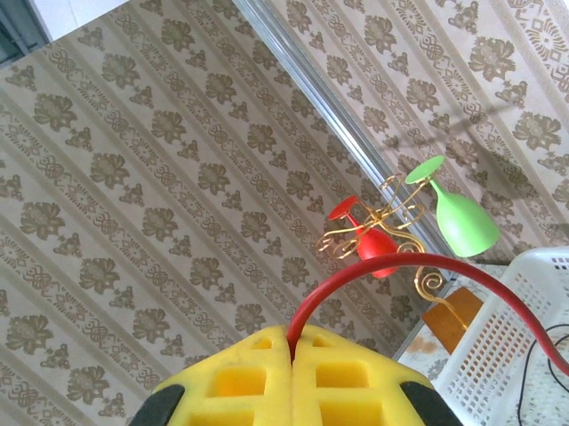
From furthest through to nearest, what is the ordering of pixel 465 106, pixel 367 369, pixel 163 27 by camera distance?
pixel 163 27
pixel 465 106
pixel 367 369

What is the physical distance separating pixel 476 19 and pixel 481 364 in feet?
1.692

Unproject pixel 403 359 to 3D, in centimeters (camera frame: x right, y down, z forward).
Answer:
(25.2, 32.0, 74.9)

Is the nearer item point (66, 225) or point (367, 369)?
point (367, 369)

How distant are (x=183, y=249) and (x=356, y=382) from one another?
2.154 feet

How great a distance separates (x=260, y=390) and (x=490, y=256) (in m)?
0.887

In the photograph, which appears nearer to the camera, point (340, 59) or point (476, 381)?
point (476, 381)

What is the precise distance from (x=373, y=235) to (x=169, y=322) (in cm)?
44.5

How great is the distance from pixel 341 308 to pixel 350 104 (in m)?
0.471

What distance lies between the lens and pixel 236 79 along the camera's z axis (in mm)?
751

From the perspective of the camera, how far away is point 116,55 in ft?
2.172

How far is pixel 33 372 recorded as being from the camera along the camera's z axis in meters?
0.586

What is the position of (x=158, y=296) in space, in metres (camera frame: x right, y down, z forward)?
(-0.247, 0.162, 0.666)

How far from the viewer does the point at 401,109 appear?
2.275 ft

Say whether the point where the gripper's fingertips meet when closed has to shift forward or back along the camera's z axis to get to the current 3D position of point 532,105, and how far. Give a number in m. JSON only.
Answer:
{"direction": "forward", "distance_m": 0.416}

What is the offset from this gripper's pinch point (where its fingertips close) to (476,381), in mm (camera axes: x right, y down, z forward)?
(293, 226, 439)

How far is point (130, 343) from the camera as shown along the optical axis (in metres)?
0.643

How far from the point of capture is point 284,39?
0.760 metres

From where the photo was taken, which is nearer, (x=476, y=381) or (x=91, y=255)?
(x=476, y=381)

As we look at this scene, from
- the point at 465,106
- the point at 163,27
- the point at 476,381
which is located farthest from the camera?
the point at 163,27

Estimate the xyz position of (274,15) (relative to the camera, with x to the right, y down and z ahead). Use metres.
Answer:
(-0.028, -0.432, 0.754)

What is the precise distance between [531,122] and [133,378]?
808mm

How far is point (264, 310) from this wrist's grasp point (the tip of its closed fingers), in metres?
0.675

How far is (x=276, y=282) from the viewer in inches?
29.83

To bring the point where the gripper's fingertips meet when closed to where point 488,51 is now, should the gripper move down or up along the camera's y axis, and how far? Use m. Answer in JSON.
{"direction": "up", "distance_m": 0.271}

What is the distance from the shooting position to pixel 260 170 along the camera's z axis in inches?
29.87

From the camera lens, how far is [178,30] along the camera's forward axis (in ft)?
2.328
